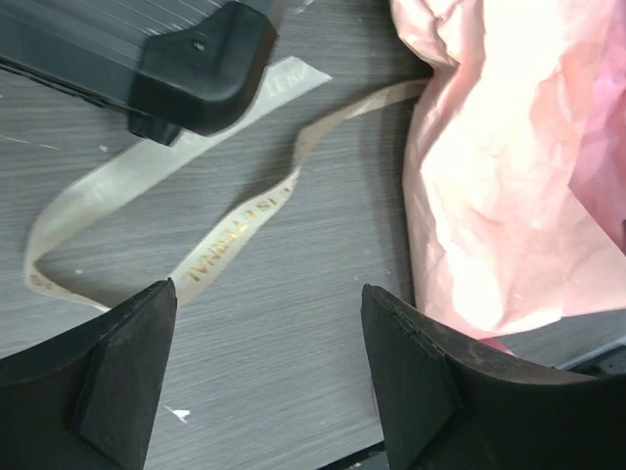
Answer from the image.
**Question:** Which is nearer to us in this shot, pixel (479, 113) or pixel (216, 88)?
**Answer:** In this photo, of pixel (479, 113) and pixel (216, 88), the one closer to the camera is pixel (216, 88).

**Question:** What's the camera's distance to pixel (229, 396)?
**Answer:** Along the camera's viewing axis, pixel (229, 396) is 31.1 cm out.

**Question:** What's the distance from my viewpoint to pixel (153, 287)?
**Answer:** Pixel (153, 287) appears at a camera distance of 12.8 cm.

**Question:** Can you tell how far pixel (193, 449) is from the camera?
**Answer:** Pixel (193, 449) appears at a camera distance of 30.5 cm.

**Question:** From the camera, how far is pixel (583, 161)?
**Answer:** Pixel (583, 161) appears at a camera distance of 40.2 cm.

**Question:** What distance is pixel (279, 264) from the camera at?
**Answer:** The range from the camera to pixel (279, 264) is 30.8 cm.

